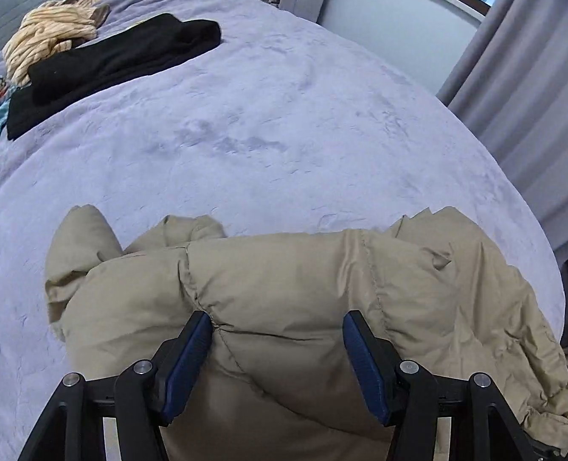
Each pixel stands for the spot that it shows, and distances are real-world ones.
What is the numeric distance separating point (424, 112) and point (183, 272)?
568 mm

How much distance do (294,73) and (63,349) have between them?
53.8cm

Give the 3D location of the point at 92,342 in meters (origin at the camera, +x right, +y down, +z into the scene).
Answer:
(-0.096, 0.055, 0.097)

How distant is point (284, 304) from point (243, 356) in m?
0.03

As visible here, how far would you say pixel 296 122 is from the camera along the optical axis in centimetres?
35.7

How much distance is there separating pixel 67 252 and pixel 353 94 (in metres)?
0.49

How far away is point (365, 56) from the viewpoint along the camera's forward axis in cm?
55.8

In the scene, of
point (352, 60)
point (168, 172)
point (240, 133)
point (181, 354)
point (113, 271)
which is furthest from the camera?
point (352, 60)

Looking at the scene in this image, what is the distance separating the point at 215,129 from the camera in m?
0.32

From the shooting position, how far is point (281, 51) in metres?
0.49

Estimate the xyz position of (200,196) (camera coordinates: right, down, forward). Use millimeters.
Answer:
(-89, -37, 271)

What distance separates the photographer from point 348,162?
336 mm

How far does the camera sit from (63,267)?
0.379 feet

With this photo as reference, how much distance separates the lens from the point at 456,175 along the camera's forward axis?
385mm

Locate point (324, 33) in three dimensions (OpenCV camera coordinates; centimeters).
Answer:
(12.3, -58.4, 60.5)

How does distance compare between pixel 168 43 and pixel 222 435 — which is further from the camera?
pixel 168 43

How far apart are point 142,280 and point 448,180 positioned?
0.44m

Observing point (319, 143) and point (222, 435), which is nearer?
point (222, 435)

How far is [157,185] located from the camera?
27.1 centimetres

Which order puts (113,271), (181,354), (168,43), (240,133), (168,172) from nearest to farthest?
(181,354) < (113,271) < (168,172) < (240,133) < (168,43)

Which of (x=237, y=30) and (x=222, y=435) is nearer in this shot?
(x=222, y=435)

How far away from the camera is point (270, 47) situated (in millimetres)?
495

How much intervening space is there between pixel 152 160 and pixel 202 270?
0.737 feet
